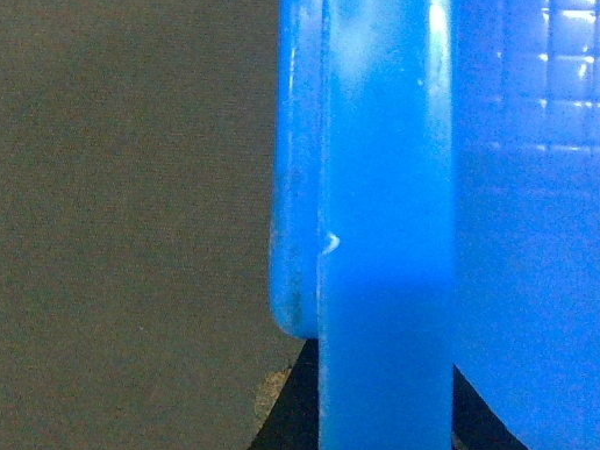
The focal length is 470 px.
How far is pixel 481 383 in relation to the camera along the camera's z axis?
222 millimetres

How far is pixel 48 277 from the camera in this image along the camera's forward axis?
284 mm

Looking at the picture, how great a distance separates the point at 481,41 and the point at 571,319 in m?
0.142

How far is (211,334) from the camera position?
0.277 m

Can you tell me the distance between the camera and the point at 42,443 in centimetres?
27.3

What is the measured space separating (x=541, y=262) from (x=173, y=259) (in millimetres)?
201

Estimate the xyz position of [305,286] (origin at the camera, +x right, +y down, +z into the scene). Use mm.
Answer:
(1, 11, 84)

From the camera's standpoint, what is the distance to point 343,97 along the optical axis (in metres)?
0.063

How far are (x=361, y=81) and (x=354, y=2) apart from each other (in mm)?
11

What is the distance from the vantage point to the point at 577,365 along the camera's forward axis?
0.219 m

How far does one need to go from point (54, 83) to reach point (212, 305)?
0.169 meters

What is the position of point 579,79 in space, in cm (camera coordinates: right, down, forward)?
(13.7, -7.2, 22.3)

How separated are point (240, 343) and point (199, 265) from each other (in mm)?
52

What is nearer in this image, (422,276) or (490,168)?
(422,276)

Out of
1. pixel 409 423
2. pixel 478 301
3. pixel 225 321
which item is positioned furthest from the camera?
pixel 225 321

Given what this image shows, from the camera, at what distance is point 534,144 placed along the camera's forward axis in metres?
0.223

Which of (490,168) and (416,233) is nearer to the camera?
(416,233)

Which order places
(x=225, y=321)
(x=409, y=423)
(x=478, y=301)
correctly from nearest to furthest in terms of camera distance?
(x=409, y=423) → (x=478, y=301) → (x=225, y=321)

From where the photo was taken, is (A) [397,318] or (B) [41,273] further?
(B) [41,273]

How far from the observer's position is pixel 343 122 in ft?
0.207

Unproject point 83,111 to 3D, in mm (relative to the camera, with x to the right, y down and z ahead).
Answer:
(-133, -70, 293)

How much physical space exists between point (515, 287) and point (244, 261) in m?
0.149

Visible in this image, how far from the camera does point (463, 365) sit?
0.725 feet
